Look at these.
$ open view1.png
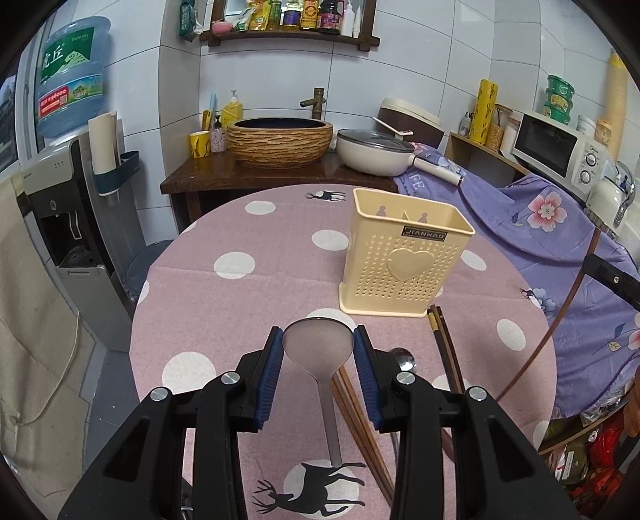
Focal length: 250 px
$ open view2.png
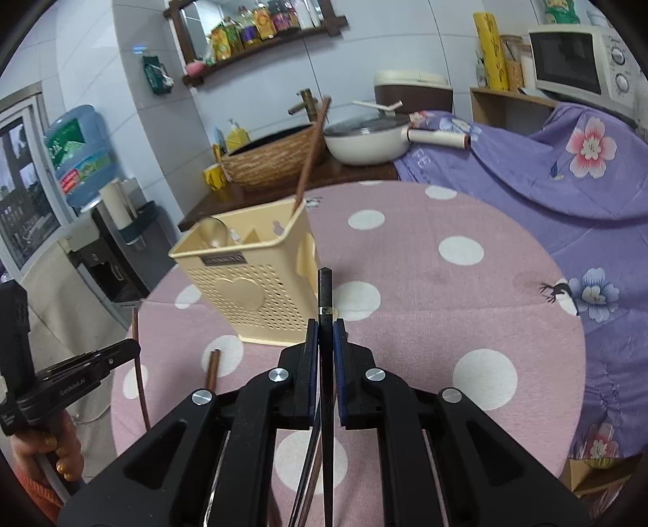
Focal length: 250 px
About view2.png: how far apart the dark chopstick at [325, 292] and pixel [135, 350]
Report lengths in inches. Around 7.8 inches.
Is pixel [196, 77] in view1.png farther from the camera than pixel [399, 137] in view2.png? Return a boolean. True
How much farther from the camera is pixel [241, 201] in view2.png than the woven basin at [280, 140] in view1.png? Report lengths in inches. 4.4 inches.
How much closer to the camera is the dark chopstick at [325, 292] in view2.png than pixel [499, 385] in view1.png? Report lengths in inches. 4.6 inches.
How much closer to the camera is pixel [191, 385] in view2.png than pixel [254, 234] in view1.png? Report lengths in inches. 7.6 inches.
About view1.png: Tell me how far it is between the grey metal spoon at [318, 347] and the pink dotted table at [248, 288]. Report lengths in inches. Around 9.8 inches.
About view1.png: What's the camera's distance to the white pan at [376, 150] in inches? Around 27.5 inches.
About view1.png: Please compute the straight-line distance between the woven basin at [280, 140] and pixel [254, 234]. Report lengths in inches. Around 14.6 inches.
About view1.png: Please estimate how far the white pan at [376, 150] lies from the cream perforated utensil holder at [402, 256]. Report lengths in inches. Around 22.4 inches.
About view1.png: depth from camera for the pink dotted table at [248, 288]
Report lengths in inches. Around 14.0 inches.
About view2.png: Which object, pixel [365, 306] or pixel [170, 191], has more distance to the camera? Pixel [170, 191].
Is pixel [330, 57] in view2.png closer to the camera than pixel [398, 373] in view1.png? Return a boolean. False
